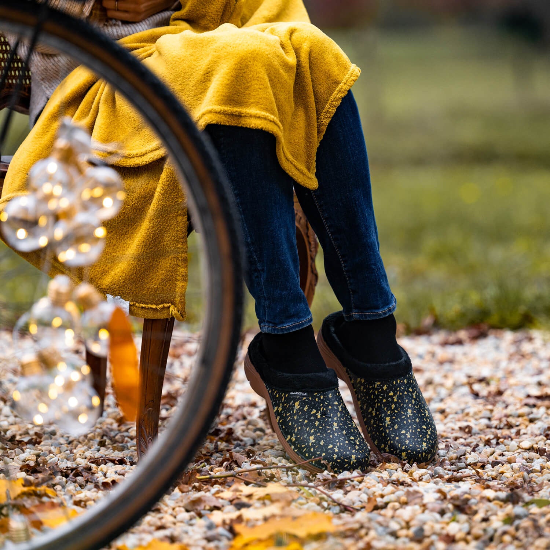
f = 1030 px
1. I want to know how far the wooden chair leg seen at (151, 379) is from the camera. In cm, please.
134.1 cm
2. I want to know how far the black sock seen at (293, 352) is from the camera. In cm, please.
130.1 cm
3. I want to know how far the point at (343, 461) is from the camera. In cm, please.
126.9 cm
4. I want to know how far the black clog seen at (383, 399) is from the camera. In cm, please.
133.5 cm
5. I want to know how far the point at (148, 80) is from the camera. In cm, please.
100.1 cm
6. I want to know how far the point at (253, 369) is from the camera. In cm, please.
135.5 cm
